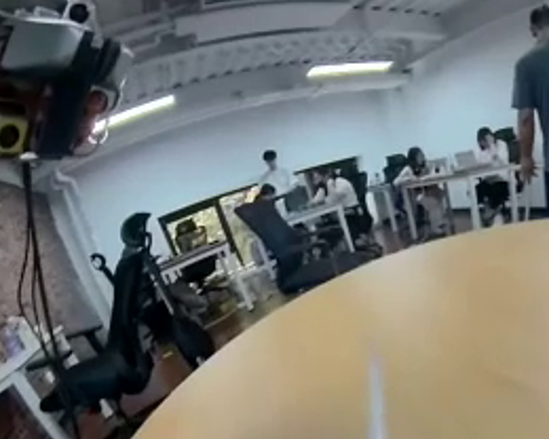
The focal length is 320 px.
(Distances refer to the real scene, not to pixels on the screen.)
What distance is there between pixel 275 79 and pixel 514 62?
3.44 m

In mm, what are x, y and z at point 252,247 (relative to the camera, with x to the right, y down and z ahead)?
(-389, 485, 5877)

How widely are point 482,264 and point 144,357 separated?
6.227 ft

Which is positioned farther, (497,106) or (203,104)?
(203,104)

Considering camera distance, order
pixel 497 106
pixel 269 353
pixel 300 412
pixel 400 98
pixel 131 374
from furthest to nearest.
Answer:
pixel 400 98 > pixel 497 106 > pixel 131 374 > pixel 269 353 > pixel 300 412

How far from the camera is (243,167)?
582.9cm

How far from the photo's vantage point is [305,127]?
601.4cm

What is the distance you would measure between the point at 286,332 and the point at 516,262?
0.34m

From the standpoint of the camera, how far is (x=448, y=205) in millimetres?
4058

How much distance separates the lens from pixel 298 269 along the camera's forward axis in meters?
2.29

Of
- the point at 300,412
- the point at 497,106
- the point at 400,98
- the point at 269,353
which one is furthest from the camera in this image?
the point at 400,98

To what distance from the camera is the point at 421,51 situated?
4.97m

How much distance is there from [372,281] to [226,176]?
5426mm

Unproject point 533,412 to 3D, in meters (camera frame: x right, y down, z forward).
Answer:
(0.149, 0.107, 0.120)

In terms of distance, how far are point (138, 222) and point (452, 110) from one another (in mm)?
4751

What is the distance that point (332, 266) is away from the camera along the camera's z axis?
205.3 cm

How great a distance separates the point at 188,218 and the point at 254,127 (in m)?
1.82

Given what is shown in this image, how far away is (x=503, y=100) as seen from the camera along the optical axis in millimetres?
3747

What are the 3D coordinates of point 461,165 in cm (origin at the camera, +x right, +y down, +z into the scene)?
(209.3, -77.0, 346.6)

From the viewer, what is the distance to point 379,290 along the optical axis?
0.45 metres

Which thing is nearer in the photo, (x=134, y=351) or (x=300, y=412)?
(x=300, y=412)

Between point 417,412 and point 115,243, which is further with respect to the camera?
point 115,243

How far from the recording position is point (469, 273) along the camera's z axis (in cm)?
37.8
